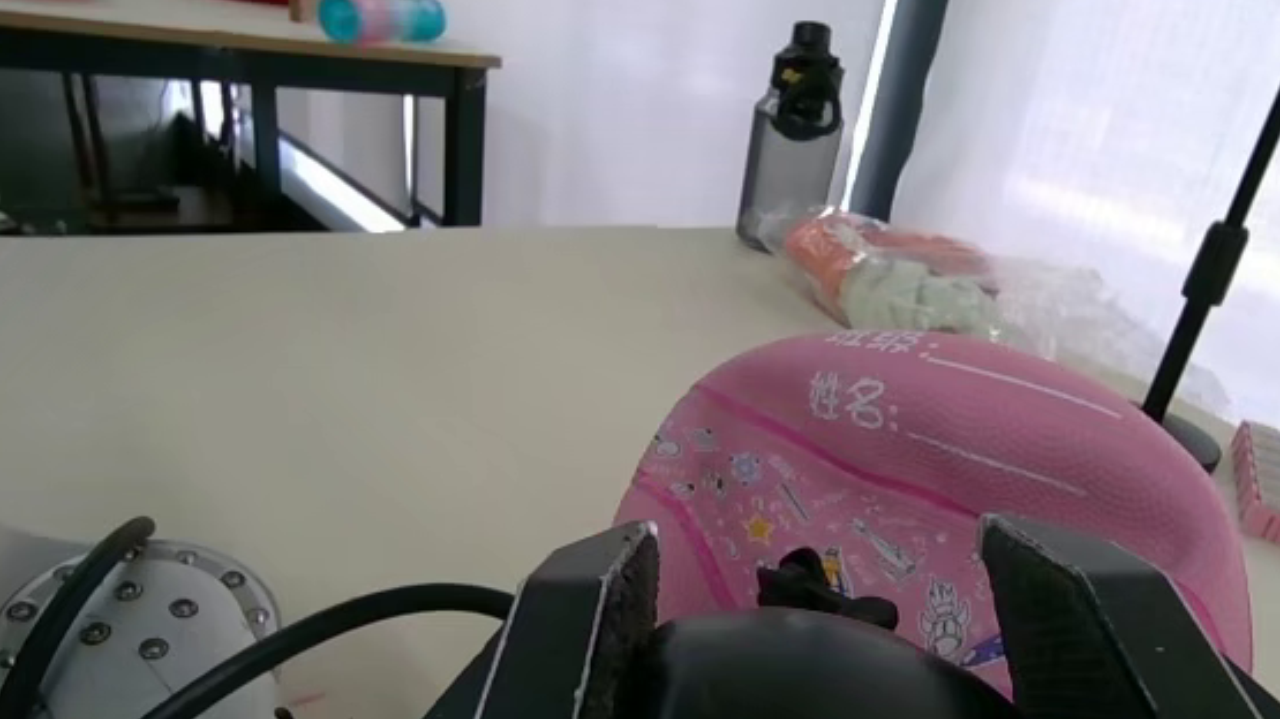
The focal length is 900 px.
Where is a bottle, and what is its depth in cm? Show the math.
Position in the image: (801, 118)
Endpoints: (783, 211), (814, 22)
Apparent size = √((814 − 783)² + (211 − 22)²) = 192 px
Actual size ≈ 17.6 cm
Depth = focal length × actual size ÷ apparent size = 900 × 17.6 ÷ 192 = 82.5 cm
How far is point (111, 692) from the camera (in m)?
0.18
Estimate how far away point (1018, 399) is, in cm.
25.1
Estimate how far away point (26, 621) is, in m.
0.19
